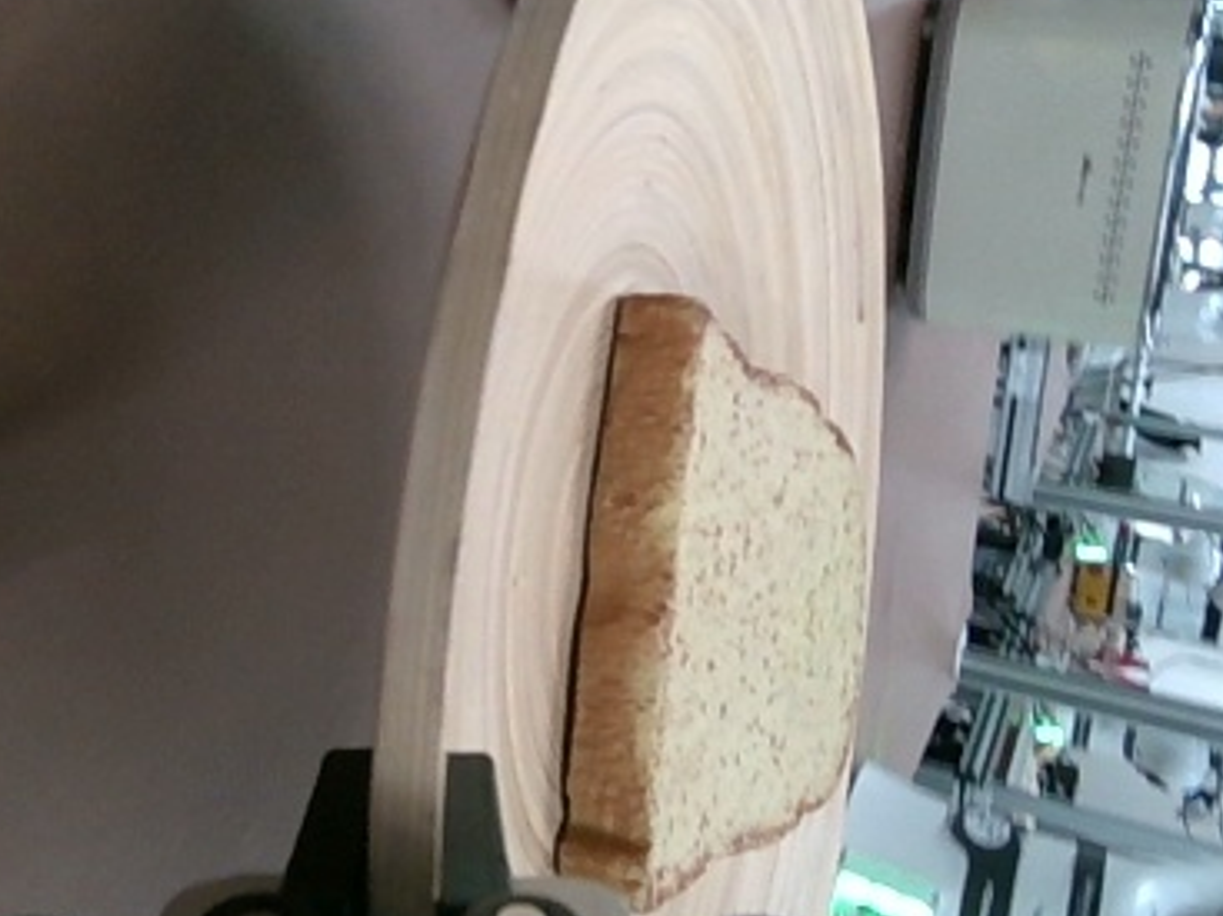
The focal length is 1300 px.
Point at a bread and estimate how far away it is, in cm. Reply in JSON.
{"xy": [731, 607], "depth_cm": 25.6}
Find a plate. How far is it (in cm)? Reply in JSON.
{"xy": [664, 174], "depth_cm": 24.0}
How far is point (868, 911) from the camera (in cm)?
107.5
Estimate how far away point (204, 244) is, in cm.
28.8
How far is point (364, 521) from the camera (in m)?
0.36
